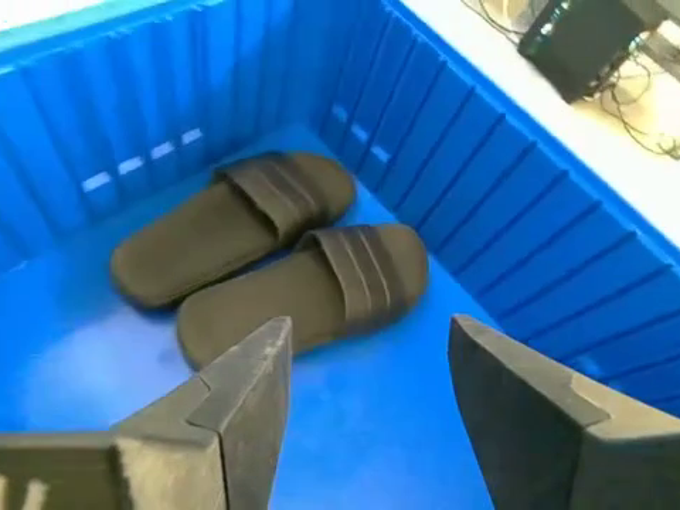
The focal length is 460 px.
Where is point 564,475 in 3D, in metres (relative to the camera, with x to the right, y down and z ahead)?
(0.031, 0.030, 0.063)

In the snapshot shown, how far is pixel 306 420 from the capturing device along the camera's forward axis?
224 mm

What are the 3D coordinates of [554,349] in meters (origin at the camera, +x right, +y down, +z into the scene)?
(0.119, 0.052, 0.256)

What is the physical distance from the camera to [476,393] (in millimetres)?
89

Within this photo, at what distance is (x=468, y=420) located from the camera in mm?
94

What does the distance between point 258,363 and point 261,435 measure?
0.012 meters

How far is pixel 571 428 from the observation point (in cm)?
6.1

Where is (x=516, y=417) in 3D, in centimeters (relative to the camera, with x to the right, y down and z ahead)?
(2.8, 2.6, 7.5)

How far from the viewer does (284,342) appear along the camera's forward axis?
91mm

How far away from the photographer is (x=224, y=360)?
0.080 meters

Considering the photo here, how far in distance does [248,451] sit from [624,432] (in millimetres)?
51

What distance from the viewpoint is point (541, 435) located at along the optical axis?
6.8 centimetres

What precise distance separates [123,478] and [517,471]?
0.207 feet

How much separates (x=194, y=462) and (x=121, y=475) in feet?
0.047

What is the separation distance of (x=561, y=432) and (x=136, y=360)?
20.3 centimetres

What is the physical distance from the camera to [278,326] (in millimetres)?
98

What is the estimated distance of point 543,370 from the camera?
0.246 ft
